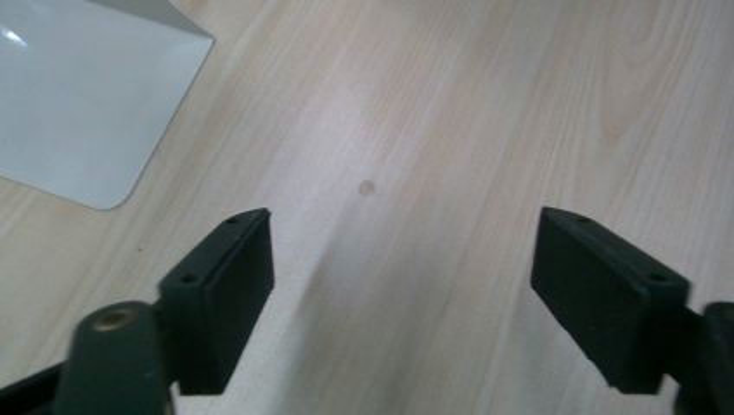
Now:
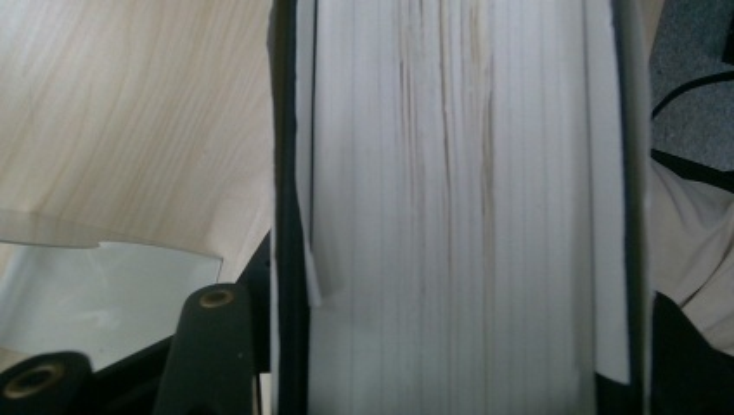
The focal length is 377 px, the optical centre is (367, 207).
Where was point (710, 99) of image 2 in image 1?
out of view
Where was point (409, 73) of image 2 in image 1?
out of view
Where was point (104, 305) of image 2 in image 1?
[27, 82]
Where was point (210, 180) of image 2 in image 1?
out of view
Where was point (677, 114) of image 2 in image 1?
out of view
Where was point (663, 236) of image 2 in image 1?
out of view
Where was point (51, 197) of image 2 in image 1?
out of view
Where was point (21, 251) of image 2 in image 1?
out of view
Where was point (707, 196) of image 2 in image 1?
out of view
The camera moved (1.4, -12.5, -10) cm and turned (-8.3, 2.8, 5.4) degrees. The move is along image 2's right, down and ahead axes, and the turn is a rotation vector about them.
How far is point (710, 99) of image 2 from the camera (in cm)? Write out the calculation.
Same point in image 1: out of view, so can't triangulate
Estimated depth ≈ 101.0 cm
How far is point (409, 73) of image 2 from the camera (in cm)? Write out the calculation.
Same point in image 1: out of view, so can't triangulate
Estimated depth ≈ 6.7 cm
